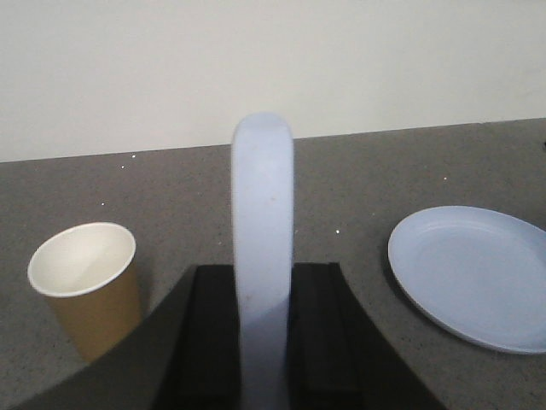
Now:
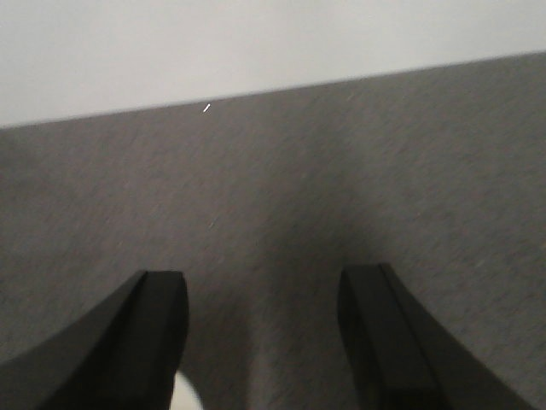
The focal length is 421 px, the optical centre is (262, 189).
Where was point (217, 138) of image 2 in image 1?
[135, 175]
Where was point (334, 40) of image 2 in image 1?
[219, 120]
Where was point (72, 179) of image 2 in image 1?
[18, 198]
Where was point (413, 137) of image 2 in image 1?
hidden
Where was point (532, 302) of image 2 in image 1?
[323, 245]
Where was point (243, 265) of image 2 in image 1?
[150, 238]
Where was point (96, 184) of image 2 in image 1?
[38, 200]
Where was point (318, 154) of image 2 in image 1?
[206, 183]
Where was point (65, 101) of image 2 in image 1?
[16, 149]
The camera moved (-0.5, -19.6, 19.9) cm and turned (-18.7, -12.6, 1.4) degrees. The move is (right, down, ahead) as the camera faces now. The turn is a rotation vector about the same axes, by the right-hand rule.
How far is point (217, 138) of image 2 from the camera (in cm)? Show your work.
In image 1: (135, 175)
Lens distortion: small
With the camera's turn undone = (135, 175) rotated by (18.7, 12.6, -1.4) degrees = (225, 36)
Parallax in y = 36 - 138 = -102 px
Pixels from centre = 36 - 189 = -153 px
Depth = (focal length * move down - pixels from centre * move ahead) / parallax = (421 * (-19.6) - (-153) * 19.9) / (-102) = (-8251.6 - (-3044.7)) / (-102) = -5206.9 / (-102) = 51.0 cm
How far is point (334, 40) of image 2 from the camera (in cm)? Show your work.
In image 1: (219, 120)
Lens distortion: small
With the camera's turn undone = (219, 120) rotated by (18.7, 12.6, -1.4) degrees = (310, -36)
Parallax in y = -36 - 40 = -76 px
Pixels from centre = -36 - 189 = -225 px
Depth = (focal length * move down - pixels from centre * move ahead) / parallax = (421 * (-19.6) - (-225) * 19.9) / (-76) = (-8251.6 - (-4477.5)) / (-76) = -3774.1 / (-76) = 49.7 cm
